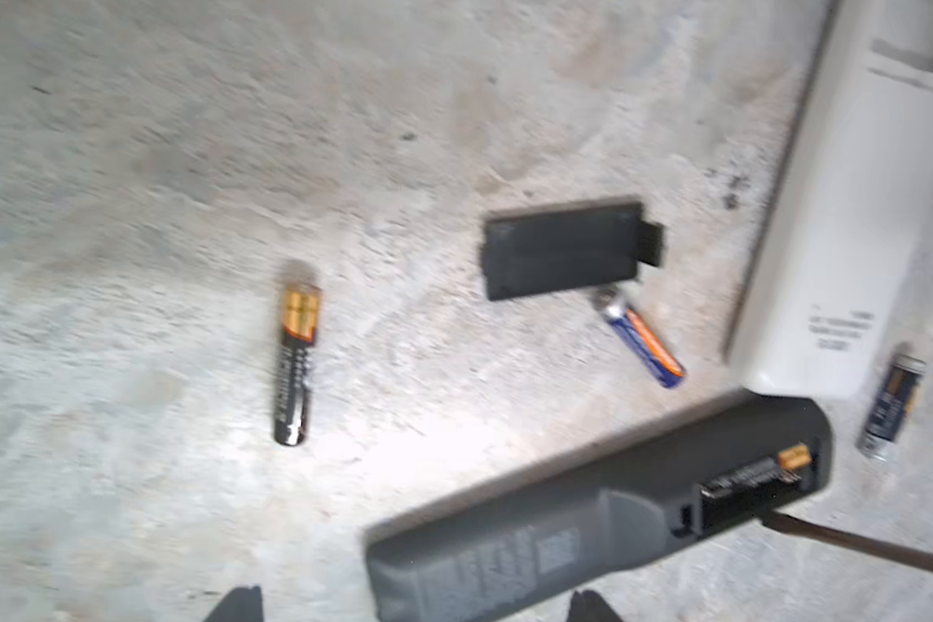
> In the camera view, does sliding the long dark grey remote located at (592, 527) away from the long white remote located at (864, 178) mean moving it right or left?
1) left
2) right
1
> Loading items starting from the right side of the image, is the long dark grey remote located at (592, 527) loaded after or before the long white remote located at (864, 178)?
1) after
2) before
1
